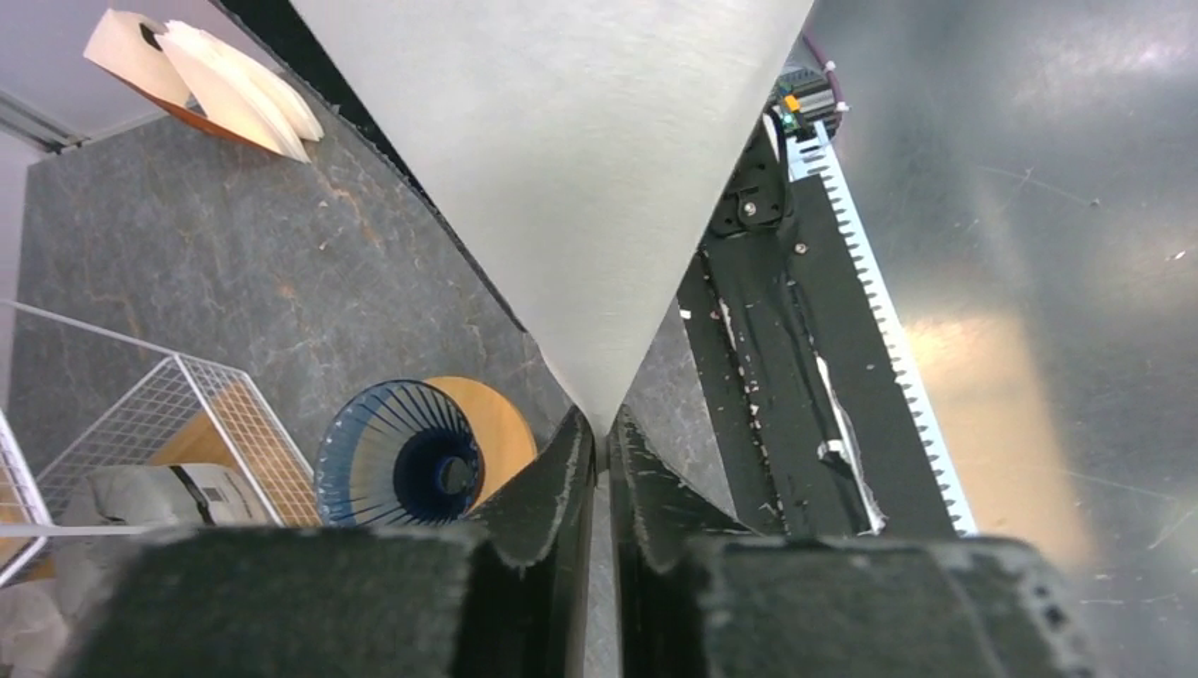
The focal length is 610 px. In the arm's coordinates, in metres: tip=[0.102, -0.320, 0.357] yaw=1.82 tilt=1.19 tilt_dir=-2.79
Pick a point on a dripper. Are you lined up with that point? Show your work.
Dripper: at (403, 461)
Spot straight below the gripper: (601, 416)
Offset right in the picture ≈ -0.176 m
Offset up in the picture ≈ 0.013 m (measured parallel to the ground, though from here the point appears below the landing spot)
Picture right, in the arm's axes = (cos(yaw), sin(yaw)) = (cos(1.82), sin(1.82)) = (-0.247, 0.969)
Picture up, in the arm's axes = (-sin(yaw), cos(yaw)) = (-0.969, -0.247)
Move = offset right × picture right + offset up × picture up = -0.176 × (-0.247, 0.969) + 0.013 × (-0.969, -0.247) = (0.031, -0.174) m
Target = tip + move = (0.102, -0.320) + (0.031, -0.174) = (0.133, -0.494) m
Distance to move = √(0.031² + (-0.174)²) = 0.177 m
Lined up (within 0.02 m)? 0.177 ≥ 0.02, so no
